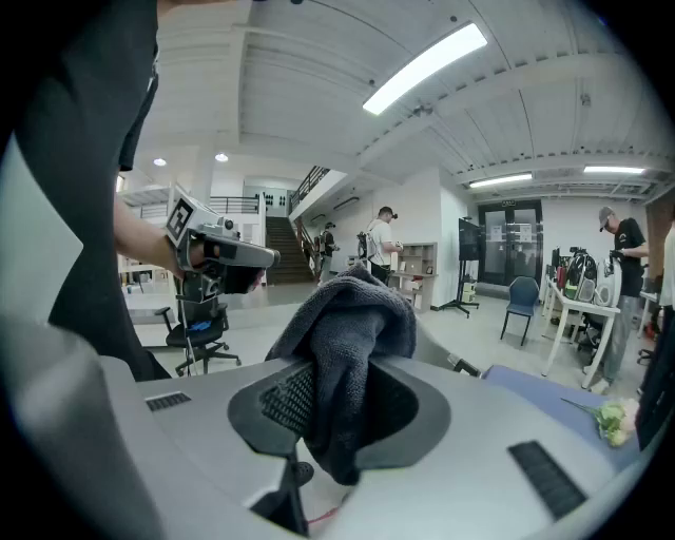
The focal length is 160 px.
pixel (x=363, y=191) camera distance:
4.44 meters
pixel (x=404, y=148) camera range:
2.31 meters
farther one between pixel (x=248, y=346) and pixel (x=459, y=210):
pixel (x=459, y=210)
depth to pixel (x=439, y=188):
2.68 meters
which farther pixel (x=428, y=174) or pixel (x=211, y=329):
pixel (x=428, y=174)
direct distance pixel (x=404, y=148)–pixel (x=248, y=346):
3.90 meters
